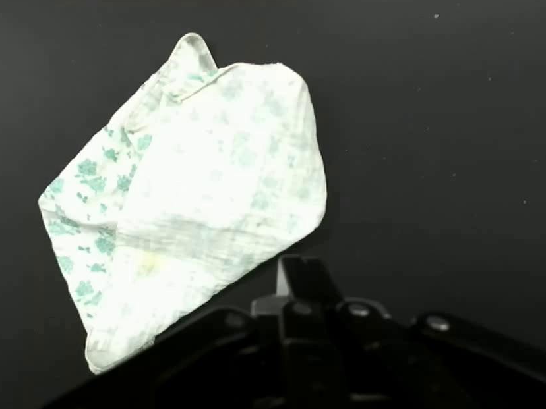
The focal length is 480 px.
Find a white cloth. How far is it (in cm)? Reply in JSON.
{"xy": [188, 193], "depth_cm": 34.5}
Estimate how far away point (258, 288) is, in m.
0.385
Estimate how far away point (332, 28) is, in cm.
35.6
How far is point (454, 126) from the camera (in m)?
0.360
